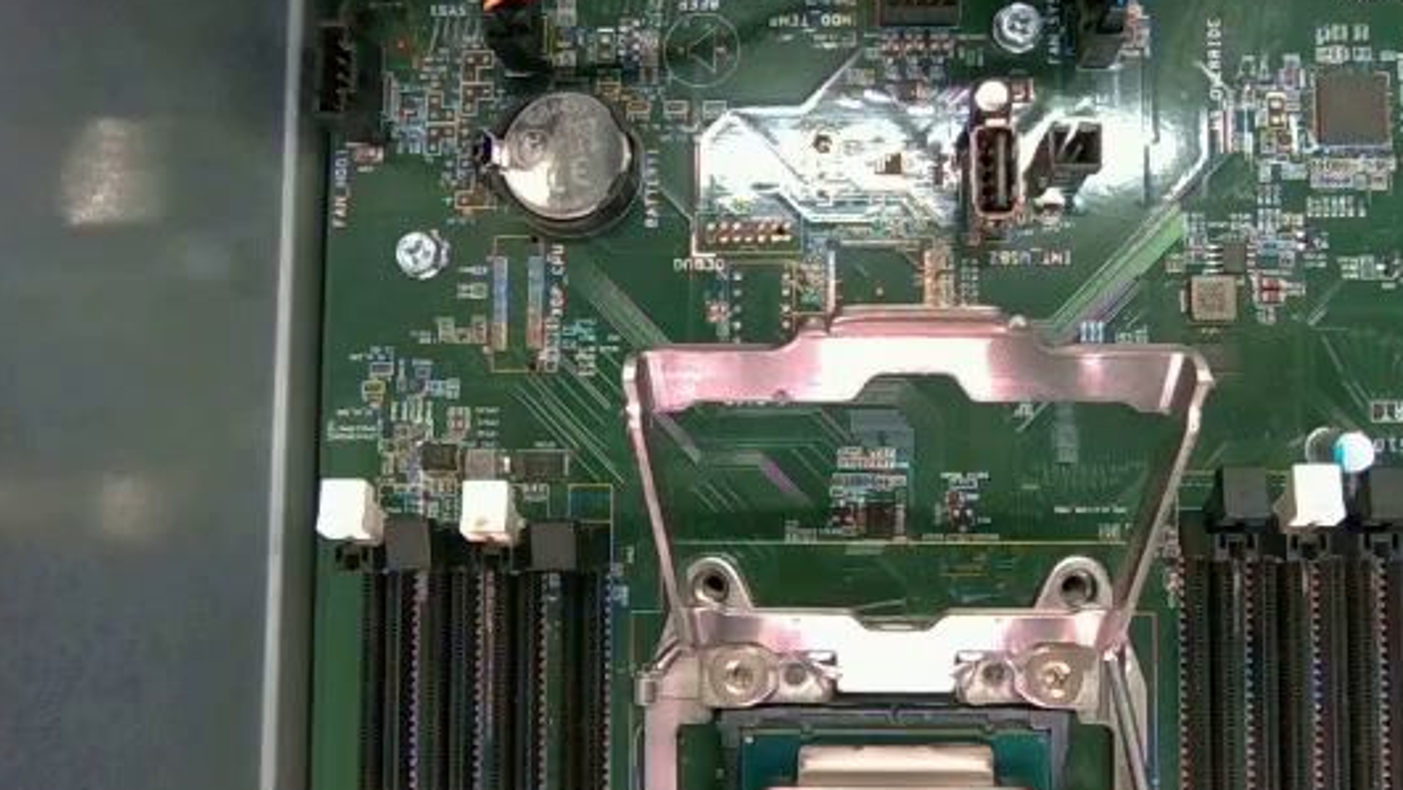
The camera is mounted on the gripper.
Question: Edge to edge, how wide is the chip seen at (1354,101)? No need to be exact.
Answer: around 1 cm

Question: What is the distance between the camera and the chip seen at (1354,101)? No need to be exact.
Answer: around 16 cm

